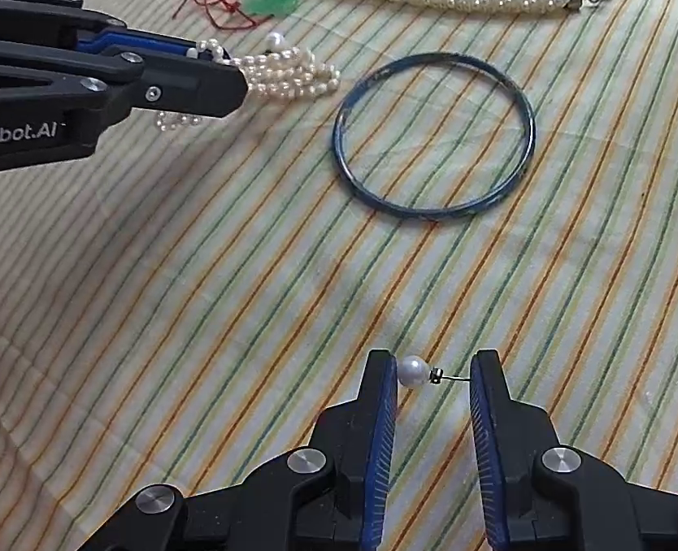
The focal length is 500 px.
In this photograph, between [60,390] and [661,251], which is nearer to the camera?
[661,251]

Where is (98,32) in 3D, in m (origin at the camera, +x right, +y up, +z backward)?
(-0.084, 0.077, -0.139)

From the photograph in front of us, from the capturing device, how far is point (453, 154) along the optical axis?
0.157 metres

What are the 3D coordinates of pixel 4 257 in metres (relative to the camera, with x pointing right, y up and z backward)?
(-0.155, 0.005, -0.192)

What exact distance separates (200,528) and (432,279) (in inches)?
3.79

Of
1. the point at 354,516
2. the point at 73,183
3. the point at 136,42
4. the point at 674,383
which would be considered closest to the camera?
the point at 354,516

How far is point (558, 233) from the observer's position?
0.455 ft

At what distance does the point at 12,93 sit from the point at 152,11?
0.176 m

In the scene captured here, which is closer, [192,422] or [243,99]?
[192,422]

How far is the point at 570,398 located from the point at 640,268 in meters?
0.045

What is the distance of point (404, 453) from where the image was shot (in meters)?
0.128

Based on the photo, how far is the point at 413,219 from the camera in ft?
0.497

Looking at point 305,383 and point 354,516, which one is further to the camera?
point 305,383

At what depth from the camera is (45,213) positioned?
0.194 m

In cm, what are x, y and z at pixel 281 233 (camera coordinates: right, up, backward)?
(-1.9, 1.3, -16.1)

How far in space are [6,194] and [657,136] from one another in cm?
28.4

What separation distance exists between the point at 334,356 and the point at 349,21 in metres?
0.137

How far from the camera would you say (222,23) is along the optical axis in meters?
0.210

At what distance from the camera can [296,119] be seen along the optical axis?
17.7 centimetres

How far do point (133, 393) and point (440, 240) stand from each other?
110 millimetres

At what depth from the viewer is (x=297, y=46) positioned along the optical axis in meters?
0.191

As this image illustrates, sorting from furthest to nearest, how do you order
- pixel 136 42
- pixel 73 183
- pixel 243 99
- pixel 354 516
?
pixel 73 183 > pixel 243 99 > pixel 136 42 > pixel 354 516

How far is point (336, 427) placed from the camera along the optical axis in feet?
0.305
